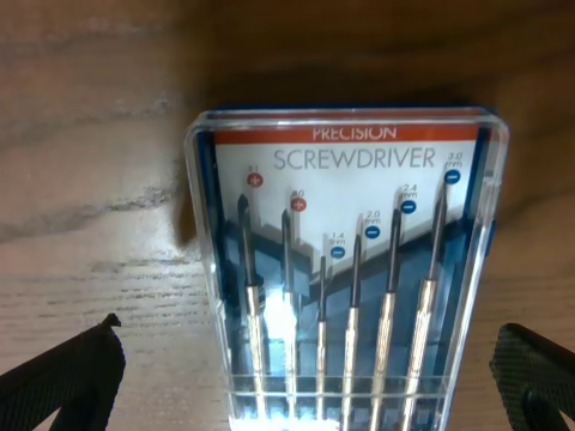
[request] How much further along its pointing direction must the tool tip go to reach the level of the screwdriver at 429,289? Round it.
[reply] 2 centimeters
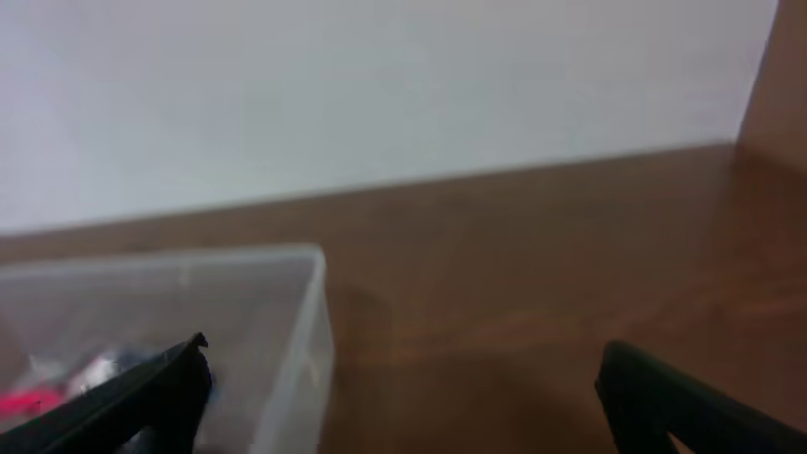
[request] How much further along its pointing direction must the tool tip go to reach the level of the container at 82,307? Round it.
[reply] 20 centimeters
